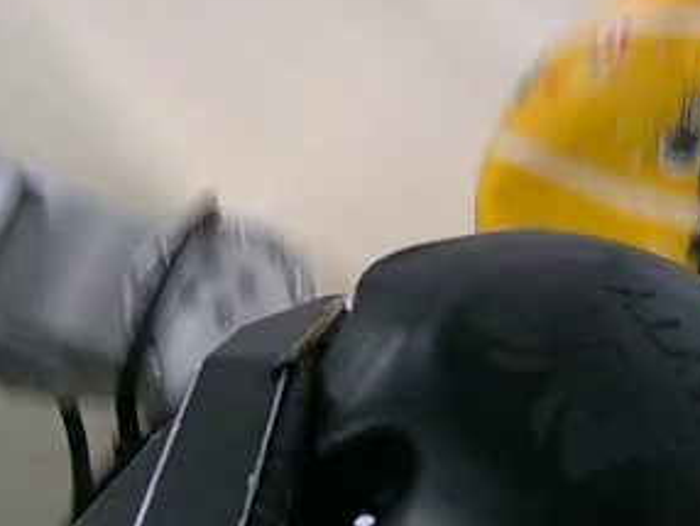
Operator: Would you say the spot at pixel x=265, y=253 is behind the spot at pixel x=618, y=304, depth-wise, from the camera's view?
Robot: Yes
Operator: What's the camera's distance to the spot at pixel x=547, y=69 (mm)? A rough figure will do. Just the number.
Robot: 304
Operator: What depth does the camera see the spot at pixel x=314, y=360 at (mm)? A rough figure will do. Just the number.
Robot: 83
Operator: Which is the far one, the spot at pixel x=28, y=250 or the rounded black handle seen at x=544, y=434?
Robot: spot at pixel x=28, y=250
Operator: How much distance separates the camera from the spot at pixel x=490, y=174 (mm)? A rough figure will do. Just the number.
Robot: 309
